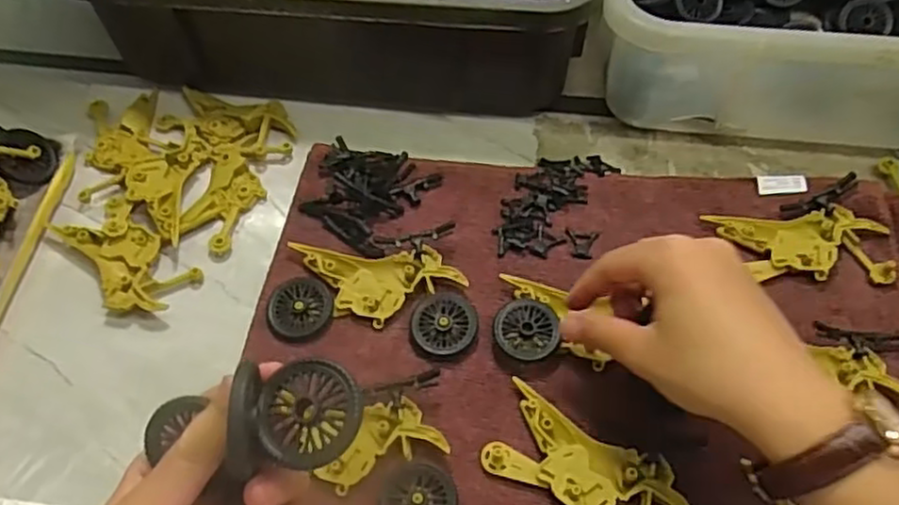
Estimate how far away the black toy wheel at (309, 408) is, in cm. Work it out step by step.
Endpoints: (309, 358), (309, 470)
True size ≈ 3.8 cm
Apparent size = 470 − 358 = 112 px
Focal length ≈ 690 px
Distance = focal length × true size ÷ apparent size = 690 × 3.8 ÷ 112 = 23.4 cm
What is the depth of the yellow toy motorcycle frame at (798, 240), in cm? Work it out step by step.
Endpoints: (714, 229), (890, 233)
True size ≈ 10.8 cm
Apparent size = √((890 − 714)² + (233 − 229)²) = 176 px
Distance = focal length × true size ÷ apparent size = 690 × 10.8 ÷ 176 = 42.3 cm
